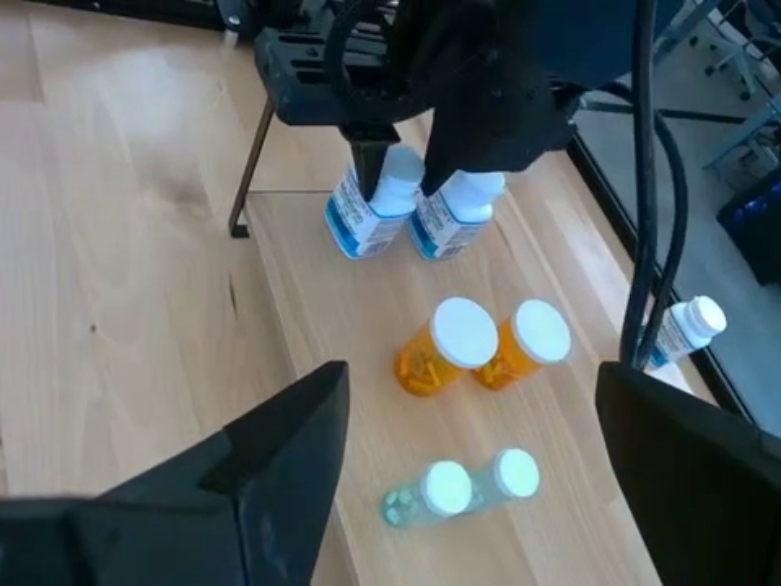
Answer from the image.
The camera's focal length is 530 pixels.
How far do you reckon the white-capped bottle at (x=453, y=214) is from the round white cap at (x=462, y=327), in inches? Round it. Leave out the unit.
4
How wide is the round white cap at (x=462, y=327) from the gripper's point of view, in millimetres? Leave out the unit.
44
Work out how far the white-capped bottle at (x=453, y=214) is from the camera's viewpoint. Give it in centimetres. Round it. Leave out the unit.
39
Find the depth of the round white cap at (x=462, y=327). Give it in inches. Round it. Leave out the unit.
13
